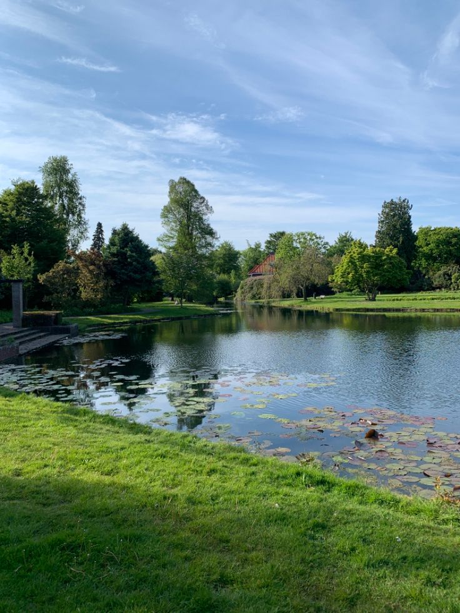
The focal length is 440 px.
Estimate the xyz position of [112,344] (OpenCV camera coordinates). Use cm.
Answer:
(-624, 203, 2342)

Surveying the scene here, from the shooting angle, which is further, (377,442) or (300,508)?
(377,442)

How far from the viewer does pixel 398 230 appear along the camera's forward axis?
227ft

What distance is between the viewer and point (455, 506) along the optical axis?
197 inches

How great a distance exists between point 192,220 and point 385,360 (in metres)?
42.5

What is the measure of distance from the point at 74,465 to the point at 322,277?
54.2m

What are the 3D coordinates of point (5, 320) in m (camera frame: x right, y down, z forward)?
(-15.08, 0.93, 29.61)

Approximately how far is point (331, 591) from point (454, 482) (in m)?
3.75

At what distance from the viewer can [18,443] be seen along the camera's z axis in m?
6.37

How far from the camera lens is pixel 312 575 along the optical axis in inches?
132

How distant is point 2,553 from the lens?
3389mm

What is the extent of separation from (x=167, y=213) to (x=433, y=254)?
45.6m

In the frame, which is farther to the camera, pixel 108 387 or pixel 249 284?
pixel 249 284

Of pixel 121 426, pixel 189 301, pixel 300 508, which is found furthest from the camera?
pixel 189 301

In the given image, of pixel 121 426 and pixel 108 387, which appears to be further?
pixel 108 387

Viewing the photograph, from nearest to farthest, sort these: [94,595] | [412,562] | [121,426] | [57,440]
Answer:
[94,595] < [412,562] < [57,440] < [121,426]

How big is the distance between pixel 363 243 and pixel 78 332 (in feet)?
147

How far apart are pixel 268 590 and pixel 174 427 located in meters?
6.15

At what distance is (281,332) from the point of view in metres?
27.8

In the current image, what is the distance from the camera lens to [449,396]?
11133 millimetres

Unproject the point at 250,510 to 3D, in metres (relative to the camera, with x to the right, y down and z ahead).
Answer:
(0.21, 2.08, 4.48)

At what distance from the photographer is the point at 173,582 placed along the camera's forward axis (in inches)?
124

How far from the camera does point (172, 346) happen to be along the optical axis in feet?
73.1
